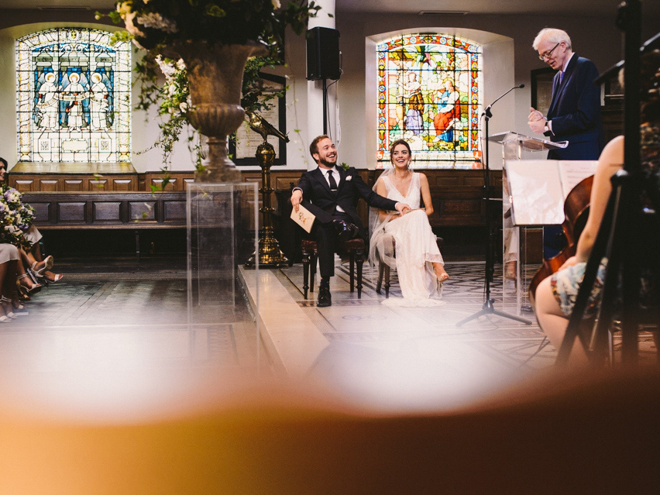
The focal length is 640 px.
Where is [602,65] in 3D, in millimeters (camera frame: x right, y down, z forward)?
(4843, -3238, 11340)

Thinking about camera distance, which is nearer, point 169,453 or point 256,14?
point 169,453

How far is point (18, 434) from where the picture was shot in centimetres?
53

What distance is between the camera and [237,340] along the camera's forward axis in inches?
152

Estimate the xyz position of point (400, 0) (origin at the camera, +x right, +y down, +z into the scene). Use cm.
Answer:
(113, -399, 1036)

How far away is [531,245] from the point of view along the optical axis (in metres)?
7.08

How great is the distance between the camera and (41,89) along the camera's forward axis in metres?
11.4

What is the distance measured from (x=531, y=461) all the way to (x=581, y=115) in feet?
12.2

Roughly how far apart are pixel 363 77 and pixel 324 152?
6.25 metres

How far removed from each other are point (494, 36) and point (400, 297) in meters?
7.82

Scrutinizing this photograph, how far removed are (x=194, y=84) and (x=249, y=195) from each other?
69cm

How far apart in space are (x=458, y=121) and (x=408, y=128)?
98 centimetres

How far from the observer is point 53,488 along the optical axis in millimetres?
524

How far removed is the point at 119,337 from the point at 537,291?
113 inches

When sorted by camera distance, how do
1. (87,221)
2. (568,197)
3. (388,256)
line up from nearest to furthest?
1. (568,197)
2. (388,256)
3. (87,221)

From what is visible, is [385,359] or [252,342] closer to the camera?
[385,359]

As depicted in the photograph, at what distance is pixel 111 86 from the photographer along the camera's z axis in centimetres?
1150

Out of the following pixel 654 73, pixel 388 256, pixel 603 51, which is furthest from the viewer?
pixel 603 51

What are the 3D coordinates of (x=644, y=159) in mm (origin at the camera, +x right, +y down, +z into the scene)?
(711, -200, 1442)

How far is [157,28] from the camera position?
225cm

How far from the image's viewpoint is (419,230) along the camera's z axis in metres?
4.95

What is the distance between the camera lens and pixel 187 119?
8.60ft

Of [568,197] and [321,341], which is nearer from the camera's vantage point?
[568,197]
